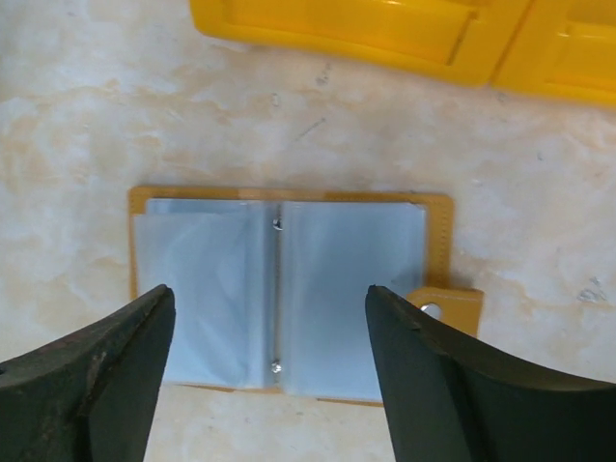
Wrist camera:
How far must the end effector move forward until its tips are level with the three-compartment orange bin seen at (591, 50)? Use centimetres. The three-compartment orange bin seen at (591, 50): 5.0cm.
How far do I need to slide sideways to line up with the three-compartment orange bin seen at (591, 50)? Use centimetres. Something like 10.4cm to the right.
